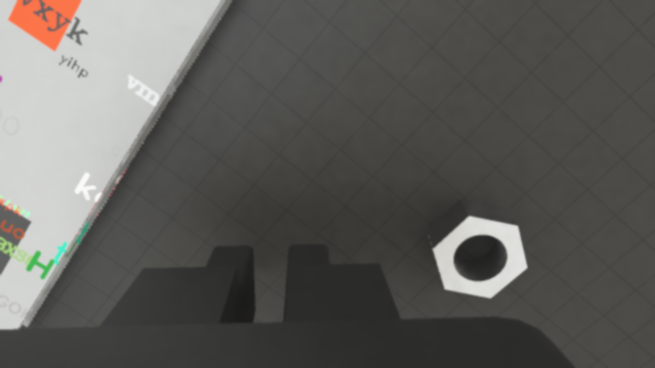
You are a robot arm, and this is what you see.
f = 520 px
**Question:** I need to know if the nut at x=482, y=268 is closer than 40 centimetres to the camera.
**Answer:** Yes.

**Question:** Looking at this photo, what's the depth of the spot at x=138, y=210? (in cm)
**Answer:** About 17.0 centimetres from the camera.

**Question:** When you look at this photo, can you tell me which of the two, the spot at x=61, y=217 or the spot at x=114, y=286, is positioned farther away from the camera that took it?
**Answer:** The spot at x=114, y=286 is further.

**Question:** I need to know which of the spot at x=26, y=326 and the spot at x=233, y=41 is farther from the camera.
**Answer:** The spot at x=26, y=326, it's more distant.

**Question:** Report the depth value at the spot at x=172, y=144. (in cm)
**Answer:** The spot at x=172, y=144 sits about 16.2 centimetres away.

